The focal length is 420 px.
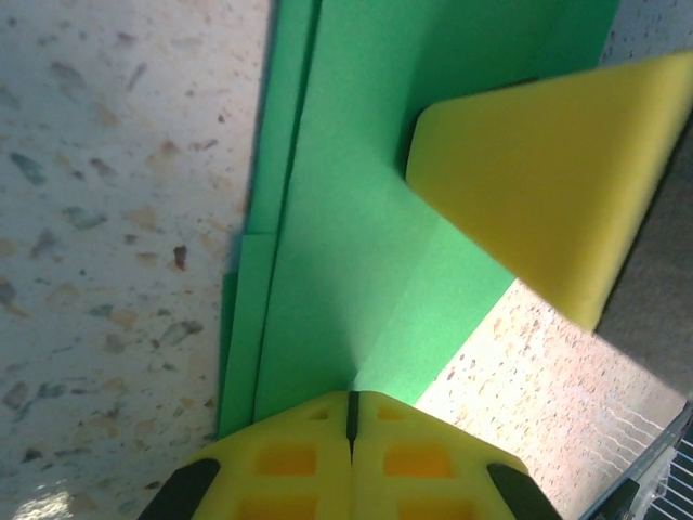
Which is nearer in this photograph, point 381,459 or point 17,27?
point 17,27

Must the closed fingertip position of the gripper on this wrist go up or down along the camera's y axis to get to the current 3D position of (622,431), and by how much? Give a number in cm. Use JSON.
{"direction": "down", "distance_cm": 9.1}

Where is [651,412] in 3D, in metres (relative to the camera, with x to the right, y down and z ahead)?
(0.255, 0.128, 0.349)

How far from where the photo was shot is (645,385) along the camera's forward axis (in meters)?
0.30

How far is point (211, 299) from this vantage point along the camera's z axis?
6.5 centimetres

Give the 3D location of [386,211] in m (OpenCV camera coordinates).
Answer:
(0.007, -0.009, 0.079)

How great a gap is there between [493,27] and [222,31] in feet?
0.18

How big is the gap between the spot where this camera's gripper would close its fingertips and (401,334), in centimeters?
2.1

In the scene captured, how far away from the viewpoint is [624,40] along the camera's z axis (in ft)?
0.37

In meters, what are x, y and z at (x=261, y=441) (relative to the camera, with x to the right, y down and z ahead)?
(-0.014, 0.030, 0.069)

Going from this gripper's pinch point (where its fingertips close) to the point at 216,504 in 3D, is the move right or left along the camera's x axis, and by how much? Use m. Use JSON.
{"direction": "left", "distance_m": 0.018}

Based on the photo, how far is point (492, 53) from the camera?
82 millimetres

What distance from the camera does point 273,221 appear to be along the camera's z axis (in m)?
0.07

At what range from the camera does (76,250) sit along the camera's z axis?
0.05m

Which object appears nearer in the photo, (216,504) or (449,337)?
(216,504)

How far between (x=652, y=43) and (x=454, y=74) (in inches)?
3.49

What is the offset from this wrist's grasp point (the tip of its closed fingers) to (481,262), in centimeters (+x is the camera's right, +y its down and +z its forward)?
(3.2, -3.3, 1.2)

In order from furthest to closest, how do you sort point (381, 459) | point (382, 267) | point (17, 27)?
1. point (382, 267)
2. point (381, 459)
3. point (17, 27)

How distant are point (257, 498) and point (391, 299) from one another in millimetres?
46

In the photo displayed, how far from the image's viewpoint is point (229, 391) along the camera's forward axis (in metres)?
0.07

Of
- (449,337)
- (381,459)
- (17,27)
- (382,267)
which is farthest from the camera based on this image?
(449,337)

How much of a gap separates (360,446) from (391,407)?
16 mm

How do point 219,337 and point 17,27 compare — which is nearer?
point 17,27

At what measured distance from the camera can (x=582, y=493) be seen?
29.3cm

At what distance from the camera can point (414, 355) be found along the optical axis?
0.10m

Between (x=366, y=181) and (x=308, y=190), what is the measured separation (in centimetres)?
1.2
